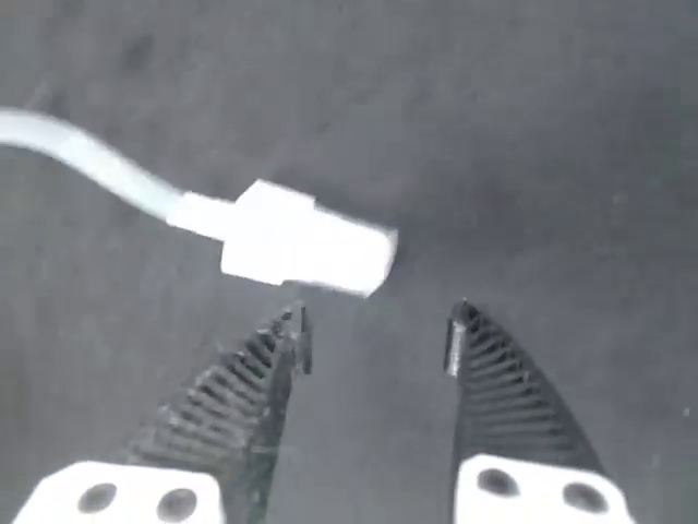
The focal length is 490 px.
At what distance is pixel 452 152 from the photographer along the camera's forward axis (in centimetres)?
13.9

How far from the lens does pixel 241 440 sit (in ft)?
0.287

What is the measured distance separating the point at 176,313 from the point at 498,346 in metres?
0.102

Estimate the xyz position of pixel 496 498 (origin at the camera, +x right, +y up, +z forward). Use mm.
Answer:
(21, -35, 74)

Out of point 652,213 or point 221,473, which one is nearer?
point 221,473

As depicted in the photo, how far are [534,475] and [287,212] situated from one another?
9.2 cm

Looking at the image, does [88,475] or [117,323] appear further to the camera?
[117,323]

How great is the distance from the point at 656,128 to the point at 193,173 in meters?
0.130

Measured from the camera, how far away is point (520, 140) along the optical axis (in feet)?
0.451

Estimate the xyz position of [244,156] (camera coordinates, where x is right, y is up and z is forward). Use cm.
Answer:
(-3.2, 3.0, 14.1)

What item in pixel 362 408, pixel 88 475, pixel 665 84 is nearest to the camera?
pixel 88 475

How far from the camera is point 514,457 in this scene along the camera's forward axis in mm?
83

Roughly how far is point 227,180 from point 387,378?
8.2cm

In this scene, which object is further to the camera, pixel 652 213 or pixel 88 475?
pixel 652 213

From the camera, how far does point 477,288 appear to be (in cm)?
15.3

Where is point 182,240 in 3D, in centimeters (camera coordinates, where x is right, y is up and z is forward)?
(-5.3, 0.7, 14.9)

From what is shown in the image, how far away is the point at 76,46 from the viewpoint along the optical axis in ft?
0.432

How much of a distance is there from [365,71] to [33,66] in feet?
0.297

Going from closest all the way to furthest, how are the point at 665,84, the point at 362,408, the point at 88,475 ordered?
the point at 88,475 → the point at 665,84 → the point at 362,408

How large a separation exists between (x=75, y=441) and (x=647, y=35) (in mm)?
221

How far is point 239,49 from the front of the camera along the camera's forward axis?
5.16 inches

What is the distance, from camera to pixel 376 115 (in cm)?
13.6

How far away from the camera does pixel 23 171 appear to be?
0.143 meters
